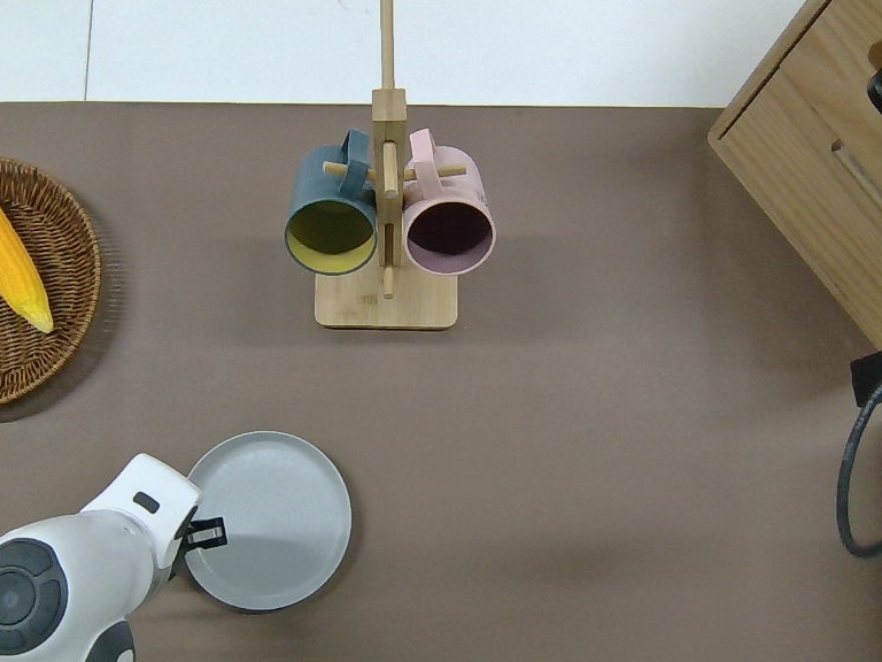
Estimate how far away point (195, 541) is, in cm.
74.2
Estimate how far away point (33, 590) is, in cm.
49.2
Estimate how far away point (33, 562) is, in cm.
49.8
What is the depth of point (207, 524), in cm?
76.5
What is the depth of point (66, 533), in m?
0.528
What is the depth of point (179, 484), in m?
0.647
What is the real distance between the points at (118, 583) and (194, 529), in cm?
18.4
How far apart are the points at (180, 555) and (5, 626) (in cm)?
22.2
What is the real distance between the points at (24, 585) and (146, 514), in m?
0.147
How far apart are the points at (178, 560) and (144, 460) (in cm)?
10.4
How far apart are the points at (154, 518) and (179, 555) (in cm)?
7.7
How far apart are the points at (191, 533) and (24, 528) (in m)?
0.226
